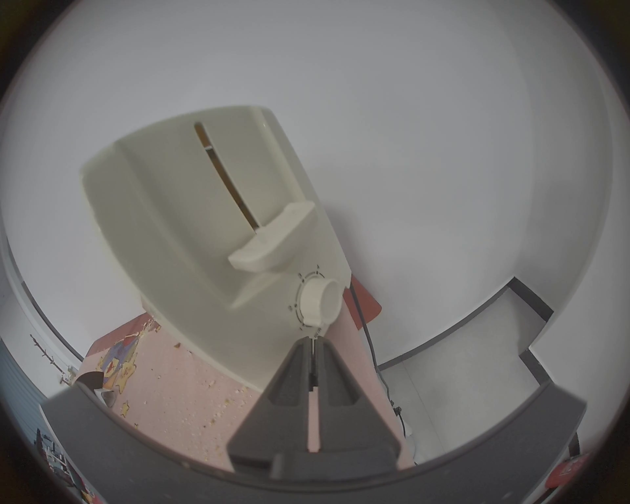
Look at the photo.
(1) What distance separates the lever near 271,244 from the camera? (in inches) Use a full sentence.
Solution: In this image, the depth of the lever near 271,244 is roughly 2.6 inches.
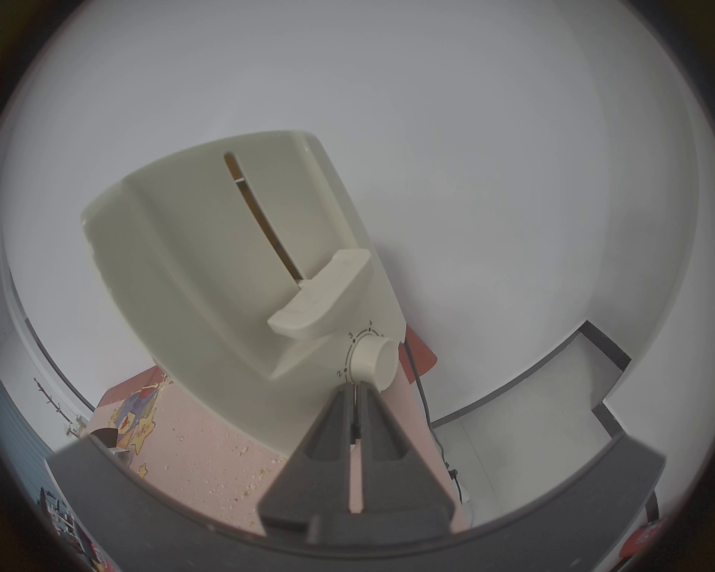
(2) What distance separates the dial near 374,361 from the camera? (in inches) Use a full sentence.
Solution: In this image, the depth of the dial near 374,361 is roughly 3.4 inches.
